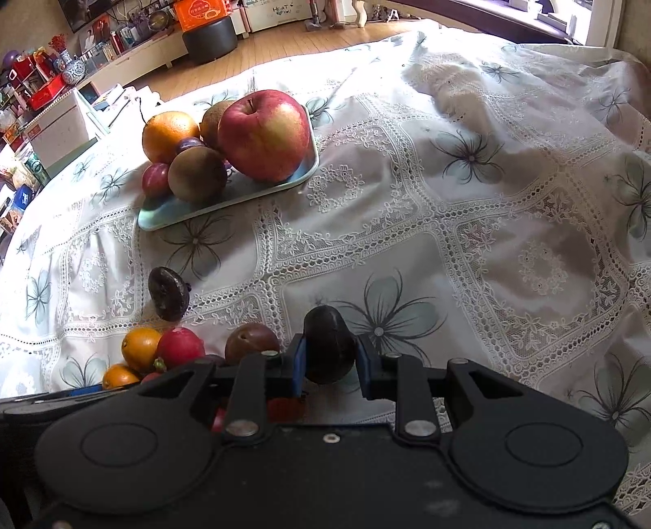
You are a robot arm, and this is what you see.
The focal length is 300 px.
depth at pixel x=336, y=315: 0.148m
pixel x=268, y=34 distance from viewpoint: 1.923m
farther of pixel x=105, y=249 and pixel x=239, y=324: Pixel x=105, y=249
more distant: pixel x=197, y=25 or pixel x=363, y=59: Pixel x=197, y=25
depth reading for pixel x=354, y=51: 0.530m
